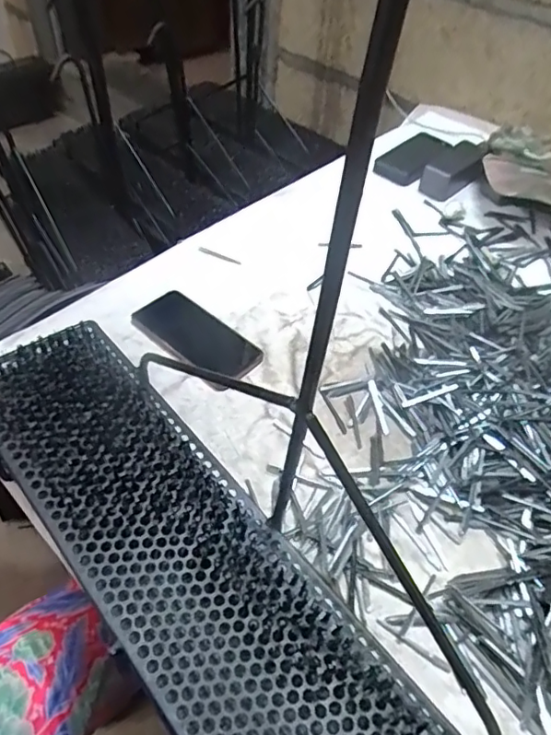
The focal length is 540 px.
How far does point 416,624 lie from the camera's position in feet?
1.529

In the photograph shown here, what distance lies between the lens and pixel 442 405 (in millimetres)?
618

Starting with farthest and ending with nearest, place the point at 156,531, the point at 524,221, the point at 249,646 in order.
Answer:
the point at 524,221, the point at 156,531, the point at 249,646

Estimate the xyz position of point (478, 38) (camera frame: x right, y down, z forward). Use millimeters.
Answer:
(400, -648, 1070)

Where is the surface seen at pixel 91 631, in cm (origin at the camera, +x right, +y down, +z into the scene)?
(-18.0, 25.9, 53.3)

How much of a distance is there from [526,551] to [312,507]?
20.6cm

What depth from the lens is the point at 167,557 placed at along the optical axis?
42.5 centimetres

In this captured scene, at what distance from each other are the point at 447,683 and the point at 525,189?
703 mm

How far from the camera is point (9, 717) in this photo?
0.453 metres

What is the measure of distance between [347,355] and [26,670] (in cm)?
46.0

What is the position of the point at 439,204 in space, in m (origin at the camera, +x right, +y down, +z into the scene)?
(0.279, -0.278, 0.923)

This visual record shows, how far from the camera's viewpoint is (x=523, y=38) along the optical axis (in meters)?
1.036

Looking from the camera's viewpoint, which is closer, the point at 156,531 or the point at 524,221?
the point at 156,531

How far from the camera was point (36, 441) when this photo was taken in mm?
473

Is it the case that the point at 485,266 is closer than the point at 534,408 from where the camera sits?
No

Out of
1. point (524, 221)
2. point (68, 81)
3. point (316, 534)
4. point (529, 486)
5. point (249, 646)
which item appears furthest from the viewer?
point (68, 81)

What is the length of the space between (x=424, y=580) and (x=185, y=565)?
0.221 meters

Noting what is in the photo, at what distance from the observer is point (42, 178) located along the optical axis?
124.6 cm

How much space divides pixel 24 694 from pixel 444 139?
1.045 meters

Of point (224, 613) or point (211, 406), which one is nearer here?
point (224, 613)

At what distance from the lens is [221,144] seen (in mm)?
1340

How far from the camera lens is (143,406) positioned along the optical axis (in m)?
0.502

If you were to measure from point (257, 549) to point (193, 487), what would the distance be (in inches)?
2.91
